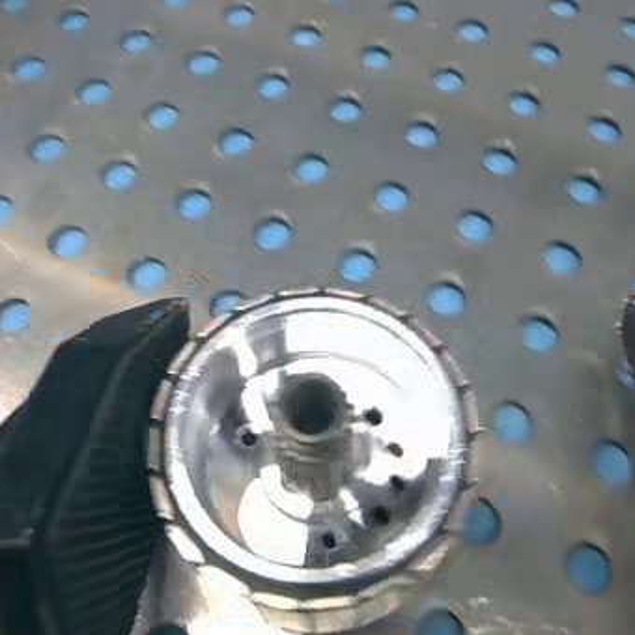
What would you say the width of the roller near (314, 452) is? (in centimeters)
The roller near (314, 452): about 3.8 centimeters.
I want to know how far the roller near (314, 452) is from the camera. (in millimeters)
The camera is 84 millimeters from the roller near (314, 452).
